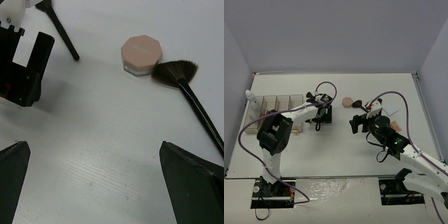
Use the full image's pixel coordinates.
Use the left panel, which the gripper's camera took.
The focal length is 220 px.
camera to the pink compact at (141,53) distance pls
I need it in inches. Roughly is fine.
14 in
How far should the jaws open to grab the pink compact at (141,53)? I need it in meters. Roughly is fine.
0.07 m
